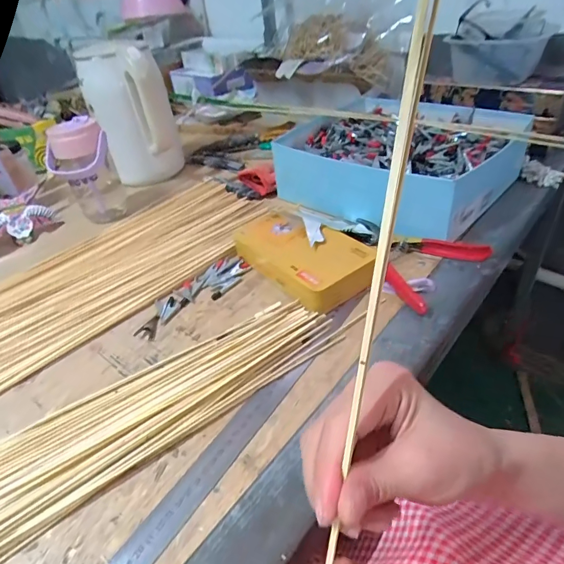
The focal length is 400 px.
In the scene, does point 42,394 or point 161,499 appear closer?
point 161,499

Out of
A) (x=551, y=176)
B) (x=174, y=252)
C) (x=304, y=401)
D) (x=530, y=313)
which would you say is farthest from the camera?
(x=530, y=313)

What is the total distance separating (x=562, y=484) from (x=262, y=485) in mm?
205

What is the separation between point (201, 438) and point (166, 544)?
84 mm

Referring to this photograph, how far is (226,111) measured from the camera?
3.395ft

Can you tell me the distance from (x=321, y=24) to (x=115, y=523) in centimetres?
99.5

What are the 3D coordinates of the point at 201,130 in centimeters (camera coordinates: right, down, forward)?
(-20.8, -39.0, 103.0)

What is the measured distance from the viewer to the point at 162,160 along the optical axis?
2.564 ft

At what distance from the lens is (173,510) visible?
313mm

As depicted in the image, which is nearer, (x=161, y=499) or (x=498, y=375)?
(x=161, y=499)

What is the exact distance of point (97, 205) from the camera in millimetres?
684

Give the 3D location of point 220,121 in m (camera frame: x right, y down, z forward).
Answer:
(-0.161, -0.421, 1.052)

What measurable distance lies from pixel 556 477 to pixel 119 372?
0.39 meters

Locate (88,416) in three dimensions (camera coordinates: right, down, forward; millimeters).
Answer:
(-180, 125, 373)

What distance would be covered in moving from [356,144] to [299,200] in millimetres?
128

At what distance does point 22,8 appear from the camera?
2110mm

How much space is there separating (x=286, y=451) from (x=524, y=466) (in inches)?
6.89

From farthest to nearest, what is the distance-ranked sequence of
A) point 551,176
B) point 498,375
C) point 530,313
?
point 498,375
point 530,313
point 551,176

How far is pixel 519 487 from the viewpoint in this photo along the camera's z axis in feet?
0.78

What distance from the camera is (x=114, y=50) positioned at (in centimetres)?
65.7

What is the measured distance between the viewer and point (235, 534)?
29.2cm

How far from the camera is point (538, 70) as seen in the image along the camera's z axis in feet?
2.53

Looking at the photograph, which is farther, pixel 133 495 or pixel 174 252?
pixel 174 252
